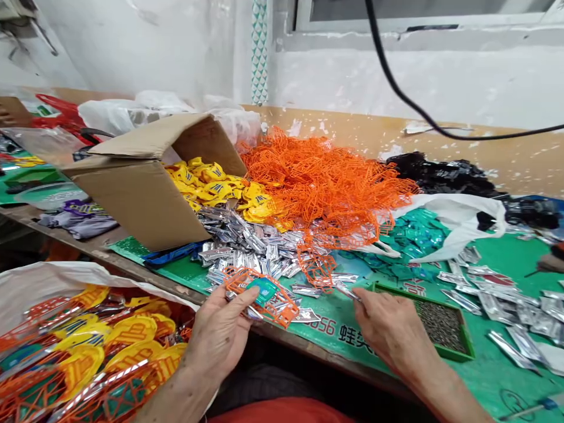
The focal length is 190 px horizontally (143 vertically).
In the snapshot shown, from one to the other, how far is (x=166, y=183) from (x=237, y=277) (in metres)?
0.229

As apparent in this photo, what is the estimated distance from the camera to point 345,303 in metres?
0.320

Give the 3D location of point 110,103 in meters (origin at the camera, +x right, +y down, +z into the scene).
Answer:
(-0.542, -0.457, 0.623)

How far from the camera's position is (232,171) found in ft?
1.979

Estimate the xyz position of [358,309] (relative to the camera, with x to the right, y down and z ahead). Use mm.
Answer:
(109, 184, 256)

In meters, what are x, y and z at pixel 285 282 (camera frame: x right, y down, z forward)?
(0.008, 0.181, 0.354)

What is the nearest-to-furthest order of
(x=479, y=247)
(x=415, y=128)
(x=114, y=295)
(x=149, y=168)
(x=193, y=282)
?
1. (x=149, y=168)
2. (x=193, y=282)
3. (x=114, y=295)
4. (x=479, y=247)
5. (x=415, y=128)

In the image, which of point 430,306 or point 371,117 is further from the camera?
point 371,117

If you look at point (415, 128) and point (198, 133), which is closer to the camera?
point (198, 133)

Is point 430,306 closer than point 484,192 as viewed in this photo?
Yes

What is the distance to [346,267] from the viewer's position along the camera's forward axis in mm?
396

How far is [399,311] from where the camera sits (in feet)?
0.724

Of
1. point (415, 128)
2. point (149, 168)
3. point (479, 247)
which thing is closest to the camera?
point (149, 168)

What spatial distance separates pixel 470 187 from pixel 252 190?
0.678 meters

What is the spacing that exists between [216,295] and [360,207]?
1.255ft

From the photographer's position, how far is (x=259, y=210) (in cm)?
50.4

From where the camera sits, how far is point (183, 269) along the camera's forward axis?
377 millimetres

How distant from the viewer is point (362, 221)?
0.439 m

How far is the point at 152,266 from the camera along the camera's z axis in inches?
14.38

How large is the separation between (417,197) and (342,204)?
0.213 metres

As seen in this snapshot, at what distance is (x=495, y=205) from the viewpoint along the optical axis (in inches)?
16.62

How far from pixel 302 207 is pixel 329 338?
36.1 centimetres

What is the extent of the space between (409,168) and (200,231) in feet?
2.431
